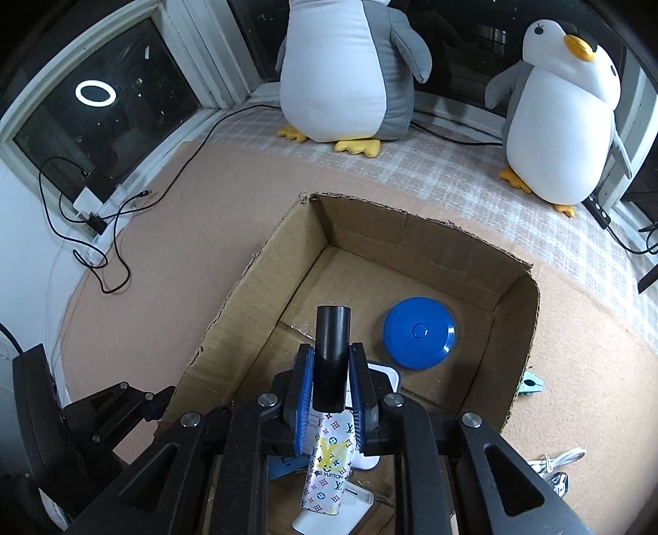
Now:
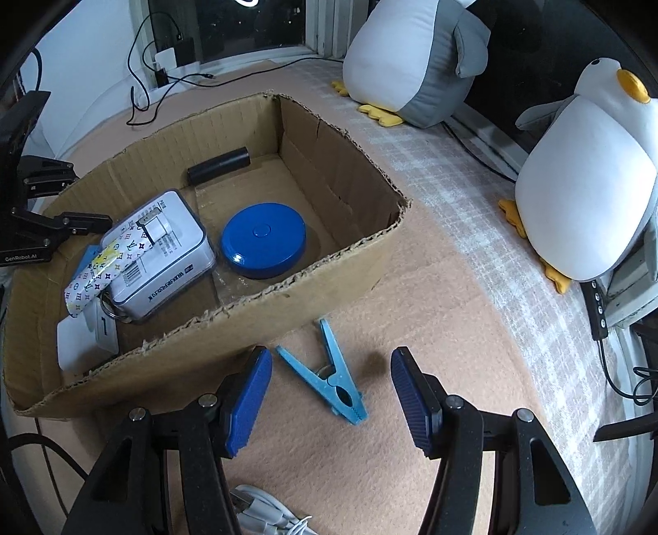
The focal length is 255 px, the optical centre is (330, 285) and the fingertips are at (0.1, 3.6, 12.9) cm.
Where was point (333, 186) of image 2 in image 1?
[440, 261]
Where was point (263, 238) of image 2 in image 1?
[426, 335]
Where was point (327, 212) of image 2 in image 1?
[439, 280]
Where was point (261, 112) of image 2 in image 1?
[305, 218]
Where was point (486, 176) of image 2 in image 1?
[473, 153]
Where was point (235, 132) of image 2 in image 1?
[293, 252]
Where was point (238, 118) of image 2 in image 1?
[290, 238]
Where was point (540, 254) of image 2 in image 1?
[547, 200]
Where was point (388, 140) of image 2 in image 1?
[390, 169]
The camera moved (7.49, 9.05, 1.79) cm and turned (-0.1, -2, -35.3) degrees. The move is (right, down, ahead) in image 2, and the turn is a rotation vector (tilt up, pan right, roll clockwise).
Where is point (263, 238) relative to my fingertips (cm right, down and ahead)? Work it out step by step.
Same point in image 1: (426, 335)
Lens distortion: small
With the camera's turn undone = (426, 335) rotated by (0.1, 2, 35.3) degrees = (388, 385)
Shift in y = 385 - 238 = 147 px
Pixels from centre = 385 - 285 = 100 px
Depth = (focal length * move down - pixels from centre * move ahead) / shift = (255 * 9.05 - 100 * 1.79) / 147 = (2307.75 - 179) / 147 = 2128.75 / 147 = 14.5 cm
Right of the camera ~ -3.9 cm
Down from the camera ~ -2.8 cm
From the fingertips = (right, down, depth) - fingertips = (-3.9, -2.8, 14.5) - (0.1, 3.6, 12.9) = (-4.0, -6.4, 1.6) cm
Would the fingertips close on that exact spot? no
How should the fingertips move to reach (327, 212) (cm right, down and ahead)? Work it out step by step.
Same point in image 1: (439, 280)
Lens distortion: small
With the camera's turn undone = (439, 280) rotated by (0.1, 2, 35.3) degrees = (432, 347)
Shift in y = 347 - 212 = 135 px
Pixels from centre = 347 - 285 = 62 px
Depth = (focal length * move down - pixels from centre * move ahead) / shift = (255 * 9.05 - 62 * 1.79) / 135 = (2307.75 - 110.98) / 135 = 2196.77 / 135 = 16.3 cm
Right of the camera = (x - centre x) * depth / focal length = (327 - 330) * 16.3 / 255 = -0.2 cm
Down from the camera = (y - centre y) * depth / focal length = (212 - 285) * 16.3 / 255 = -4.7 cm
From the fingertips = (right, down, depth) - fingertips = (-0.2, -4.7, 16.3) - (0.1, 3.6, 12.9) = (-0.3, -8.3, 3.4) cm
Would the fingertips close on that exact spot? no
